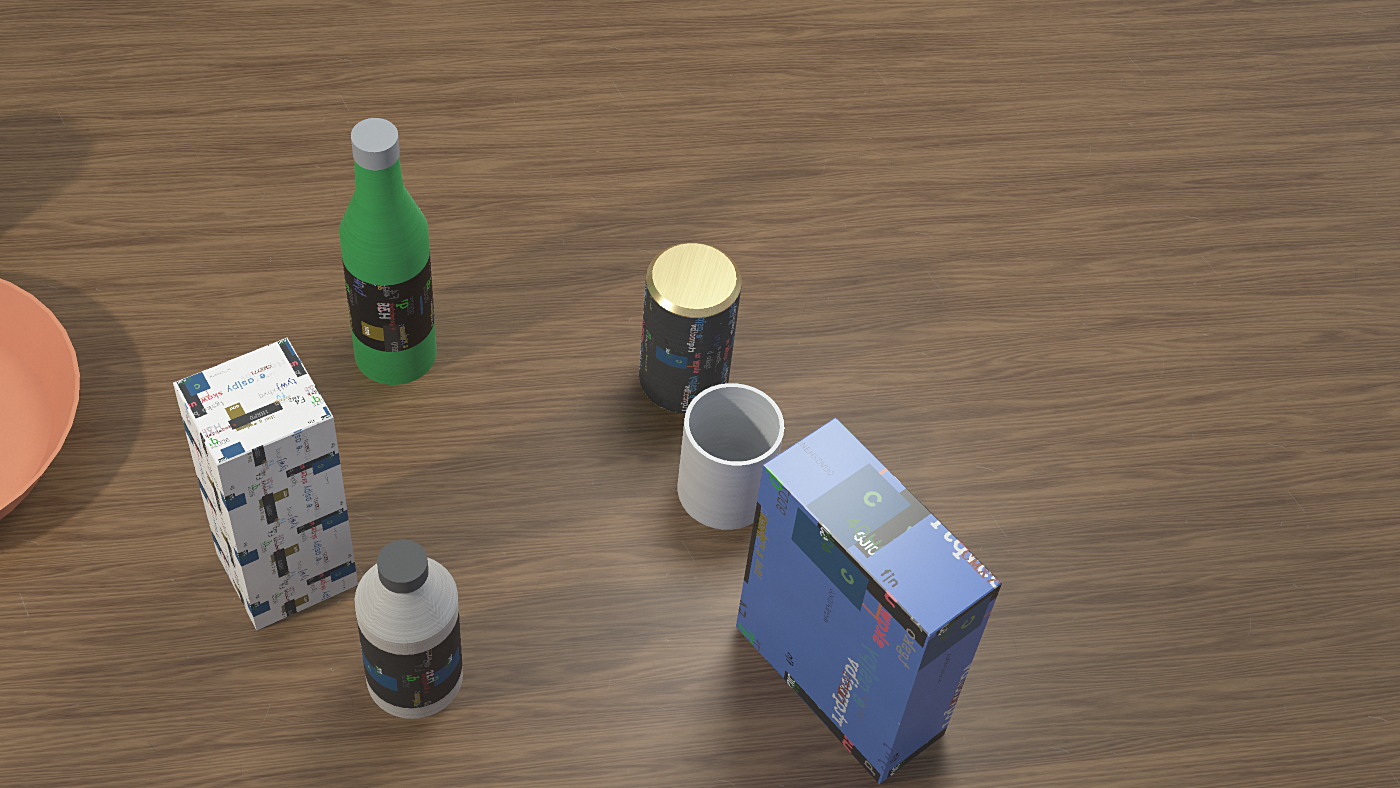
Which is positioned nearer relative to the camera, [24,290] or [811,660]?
[811,660]

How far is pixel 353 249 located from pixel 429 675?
11.52 inches

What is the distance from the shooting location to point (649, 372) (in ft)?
4.576

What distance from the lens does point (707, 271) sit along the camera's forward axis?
4.398 ft

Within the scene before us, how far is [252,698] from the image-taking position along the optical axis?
1.263 meters

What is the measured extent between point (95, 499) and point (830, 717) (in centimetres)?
52.6

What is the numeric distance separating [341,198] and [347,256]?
0.214 m

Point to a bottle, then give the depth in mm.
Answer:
(386, 263), 1305 mm

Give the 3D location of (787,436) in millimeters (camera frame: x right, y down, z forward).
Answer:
(64, 31, 1413)

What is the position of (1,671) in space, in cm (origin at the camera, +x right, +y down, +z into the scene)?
(-45.3, 18.0, 126.2)

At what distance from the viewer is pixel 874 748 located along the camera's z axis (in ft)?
4.050

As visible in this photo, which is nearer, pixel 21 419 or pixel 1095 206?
pixel 21 419

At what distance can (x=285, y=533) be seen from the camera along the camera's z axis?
1.223 metres

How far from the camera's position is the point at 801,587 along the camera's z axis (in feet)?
3.941

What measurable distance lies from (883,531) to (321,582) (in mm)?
392

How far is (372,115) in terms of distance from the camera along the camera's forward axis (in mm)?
1570

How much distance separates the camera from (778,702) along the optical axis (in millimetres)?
1287

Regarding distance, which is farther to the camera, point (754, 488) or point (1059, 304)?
point (1059, 304)
